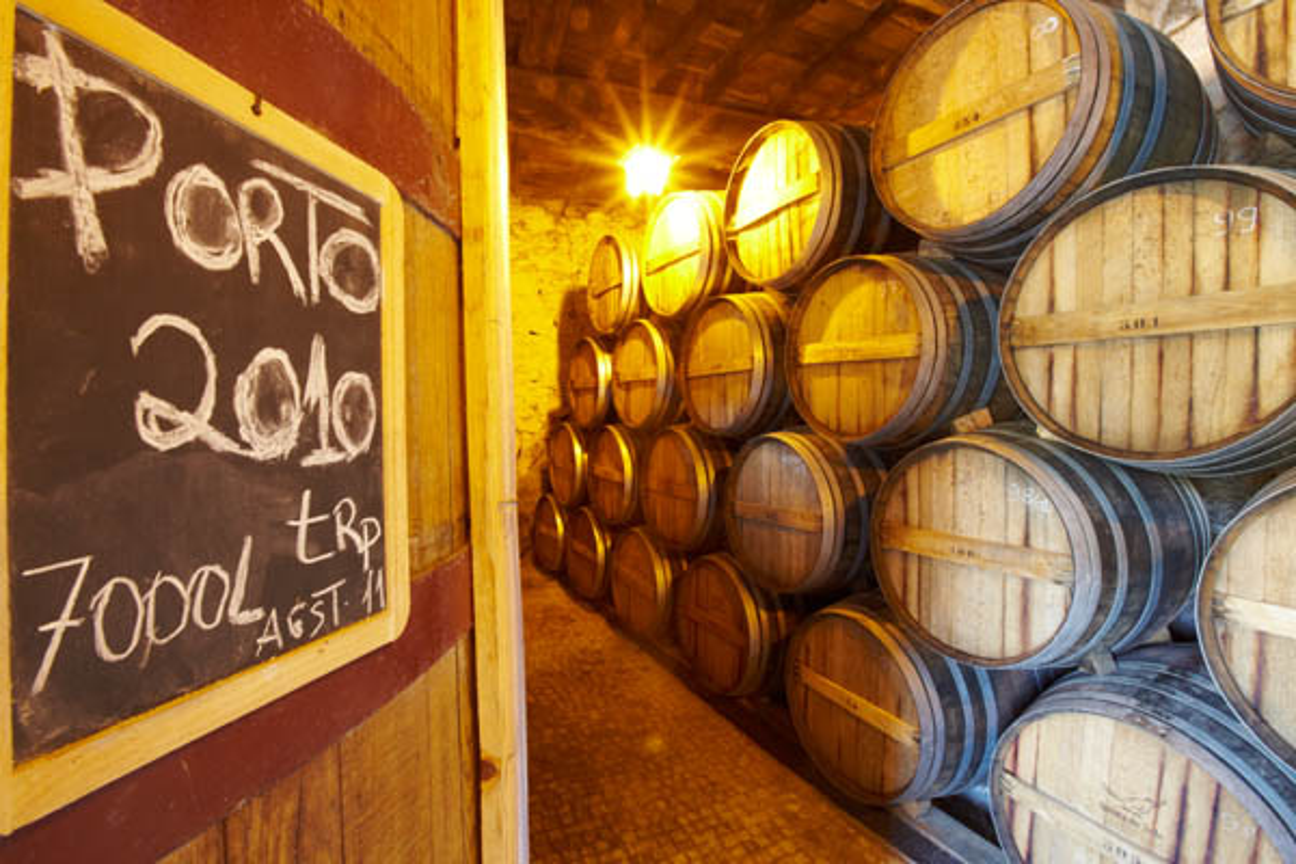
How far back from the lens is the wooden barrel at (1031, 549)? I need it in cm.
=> 196.4
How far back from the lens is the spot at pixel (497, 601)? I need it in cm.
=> 129.4
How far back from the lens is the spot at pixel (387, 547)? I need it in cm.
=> 107.9
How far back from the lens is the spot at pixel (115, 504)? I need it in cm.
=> 79.7
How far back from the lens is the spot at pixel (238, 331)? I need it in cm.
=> 88.8
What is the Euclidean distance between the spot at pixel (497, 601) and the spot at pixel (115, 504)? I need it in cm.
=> 63.0
